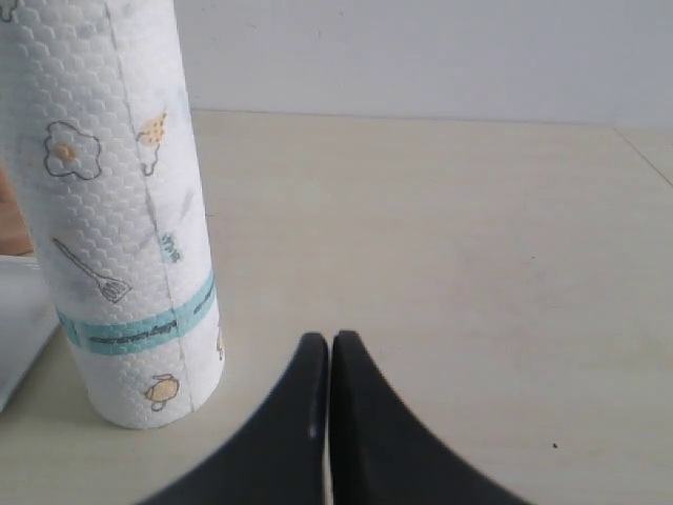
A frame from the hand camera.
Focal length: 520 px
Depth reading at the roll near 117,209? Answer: 21.9 centimeters
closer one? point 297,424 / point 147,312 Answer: point 297,424
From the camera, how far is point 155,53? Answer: 20.3 centimeters
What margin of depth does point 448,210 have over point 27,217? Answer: 26.9 centimeters
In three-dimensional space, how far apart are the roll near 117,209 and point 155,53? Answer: 6.6 centimeters
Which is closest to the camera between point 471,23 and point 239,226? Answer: point 239,226
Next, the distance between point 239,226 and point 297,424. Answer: 39.3 centimeters
